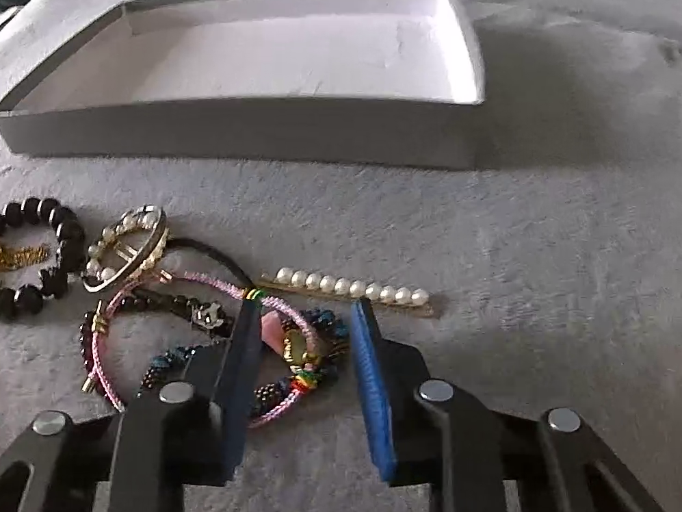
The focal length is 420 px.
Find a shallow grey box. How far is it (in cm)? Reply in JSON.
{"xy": [347, 70], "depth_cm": 25.4}
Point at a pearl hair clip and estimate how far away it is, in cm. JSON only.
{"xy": [415, 301], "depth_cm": 14.0}
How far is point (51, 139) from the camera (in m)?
0.219
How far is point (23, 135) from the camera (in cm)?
22.2
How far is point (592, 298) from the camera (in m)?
0.130
